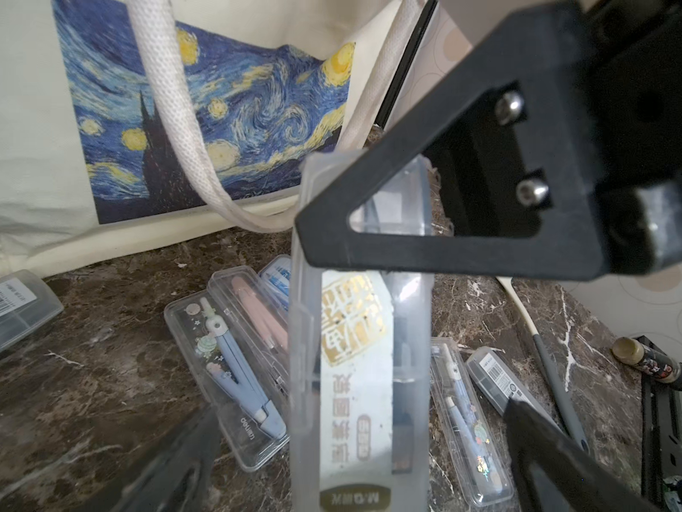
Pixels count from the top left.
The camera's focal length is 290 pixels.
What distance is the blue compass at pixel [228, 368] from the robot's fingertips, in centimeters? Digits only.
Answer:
16.8
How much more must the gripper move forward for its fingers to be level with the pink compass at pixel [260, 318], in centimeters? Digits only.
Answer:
14.0
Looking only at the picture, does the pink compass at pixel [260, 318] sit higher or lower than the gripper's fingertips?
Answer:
higher
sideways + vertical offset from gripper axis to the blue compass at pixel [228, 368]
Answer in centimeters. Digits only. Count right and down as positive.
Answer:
-10.3, 8.7
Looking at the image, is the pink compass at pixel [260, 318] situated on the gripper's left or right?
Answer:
left
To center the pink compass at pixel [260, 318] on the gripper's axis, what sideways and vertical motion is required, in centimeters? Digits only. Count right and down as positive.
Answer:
-8.9, 7.4
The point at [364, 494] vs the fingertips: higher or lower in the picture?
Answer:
lower
